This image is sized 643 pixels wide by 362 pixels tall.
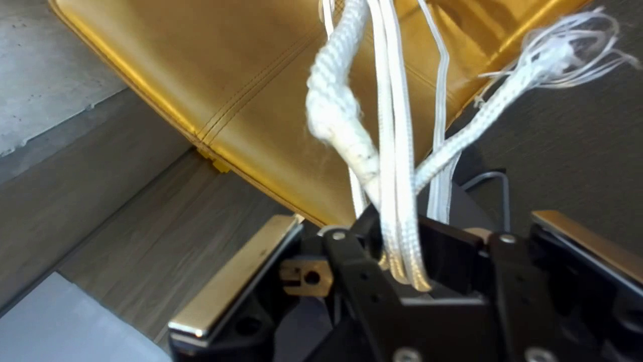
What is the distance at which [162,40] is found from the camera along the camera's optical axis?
1.111ft

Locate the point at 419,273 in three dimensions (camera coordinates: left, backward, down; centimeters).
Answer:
(-3.7, -14.1, 3.5)

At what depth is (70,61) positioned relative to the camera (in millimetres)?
504

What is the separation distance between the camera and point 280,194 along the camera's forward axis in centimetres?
34.8

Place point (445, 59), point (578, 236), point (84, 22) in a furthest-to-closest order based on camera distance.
point (445, 59), point (84, 22), point (578, 236)

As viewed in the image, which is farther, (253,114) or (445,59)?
(445,59)

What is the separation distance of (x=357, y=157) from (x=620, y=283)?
93 millimetres

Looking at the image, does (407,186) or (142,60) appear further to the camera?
(142,60)

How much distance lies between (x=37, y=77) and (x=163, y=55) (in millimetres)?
257

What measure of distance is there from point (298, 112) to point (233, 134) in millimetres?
75

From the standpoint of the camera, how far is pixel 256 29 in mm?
400

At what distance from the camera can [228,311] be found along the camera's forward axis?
91mm

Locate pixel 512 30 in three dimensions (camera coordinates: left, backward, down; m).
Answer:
(-0.224, -0.436, -0.179)

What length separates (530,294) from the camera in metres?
0.09

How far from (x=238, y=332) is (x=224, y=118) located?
27.9 centimetres

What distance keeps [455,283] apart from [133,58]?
0.32 m

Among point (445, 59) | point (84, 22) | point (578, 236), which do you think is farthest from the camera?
point (445, 59)

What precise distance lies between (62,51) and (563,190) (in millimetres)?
735

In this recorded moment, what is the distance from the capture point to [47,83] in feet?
1.55

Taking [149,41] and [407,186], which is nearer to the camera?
[407,186]

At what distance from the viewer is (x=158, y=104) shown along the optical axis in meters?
0.33

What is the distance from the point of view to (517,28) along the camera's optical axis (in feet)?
1.42

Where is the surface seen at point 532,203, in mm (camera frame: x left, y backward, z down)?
(-322, -566, 33)
